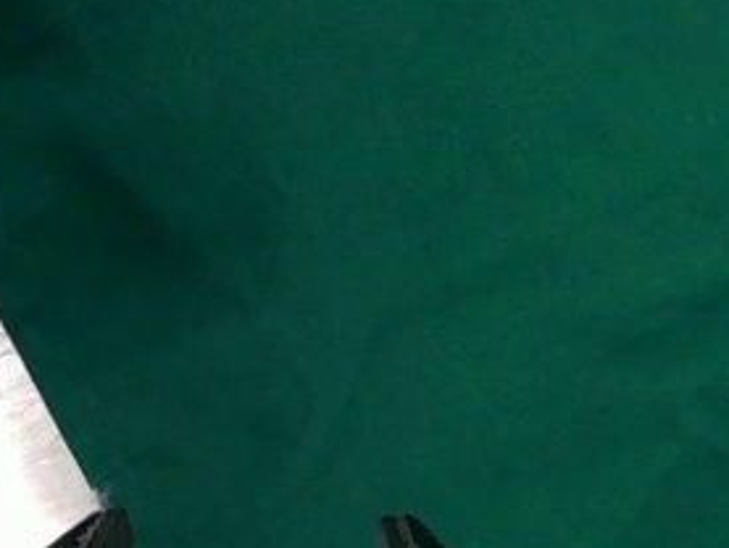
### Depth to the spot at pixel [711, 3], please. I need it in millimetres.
206

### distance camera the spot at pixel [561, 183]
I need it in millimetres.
208

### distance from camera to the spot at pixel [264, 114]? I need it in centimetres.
18.3

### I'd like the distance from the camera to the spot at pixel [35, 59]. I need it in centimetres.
16.7

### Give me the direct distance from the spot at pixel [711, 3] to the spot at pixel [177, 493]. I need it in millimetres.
139

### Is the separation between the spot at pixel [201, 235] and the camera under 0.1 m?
no

